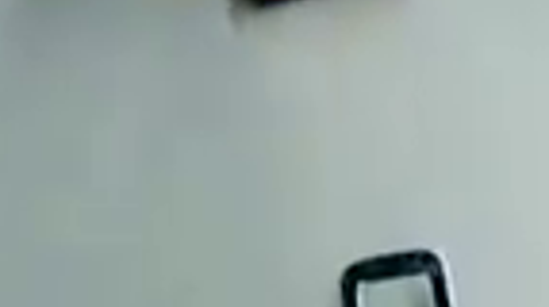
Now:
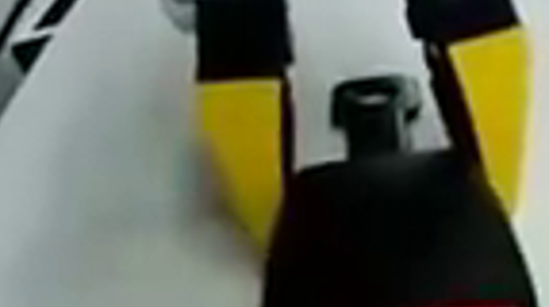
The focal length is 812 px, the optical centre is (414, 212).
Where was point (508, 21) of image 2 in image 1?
out of view
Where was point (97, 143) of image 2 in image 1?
out of view
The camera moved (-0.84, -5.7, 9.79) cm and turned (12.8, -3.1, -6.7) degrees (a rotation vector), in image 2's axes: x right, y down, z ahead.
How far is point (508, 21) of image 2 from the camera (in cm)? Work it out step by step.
Same point in image 1: out of view, so can't triangulate
Depth ≈ 19.8 cm
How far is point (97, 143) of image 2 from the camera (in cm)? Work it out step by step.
Same point in image 1: out of view, so can't triangulate
Depth ≈ 25.8 cm
